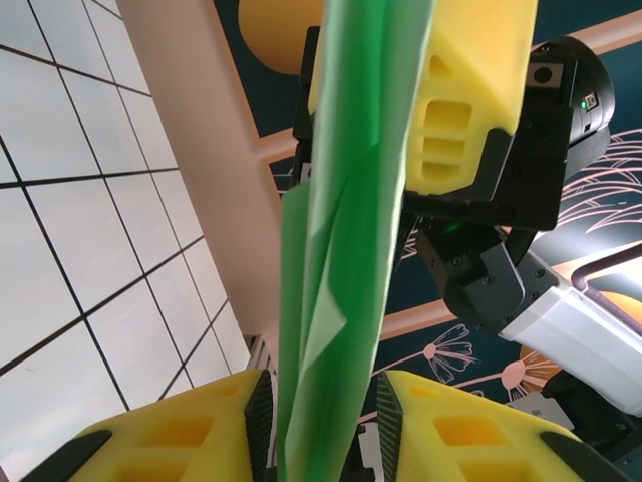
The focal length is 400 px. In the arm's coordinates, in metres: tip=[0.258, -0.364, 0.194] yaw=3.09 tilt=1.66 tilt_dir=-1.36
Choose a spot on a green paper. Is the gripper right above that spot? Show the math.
Green paper: pixel (357, 59)
Going straight down, the gripper lands: left of the image
Gap right in the image ≈ -0.062 m (measured in the arm's xy plane; from this camera angle, the point appears right of the landing spot)
Gap up in the image ≈ -0.020 m
Image right, in the arm's axes = (cos(yaw), sin(yaw)) = (cos(3.09), sin(3.09)) = (-0.999, 0.052)
Image up, in the arm's axes = (-sin(yaw), cos(yaw)) = (-0.052, -0.999)
Move = gap right × image right + gap up × image up = -0.062 × (-0.999, 0.052) + (-0.020) × (-0.052, -0.999) = (0.063, 0.017) m
Target = tip + move = (0.258, -0.364) + (0.063, 0.017) = (0.321, -0.347) m
Length of the move = √(0.063² + 0.017²) = 0.065 m
Lined up (within 0.02 m)? 0.065 ≥ 0.02, so no
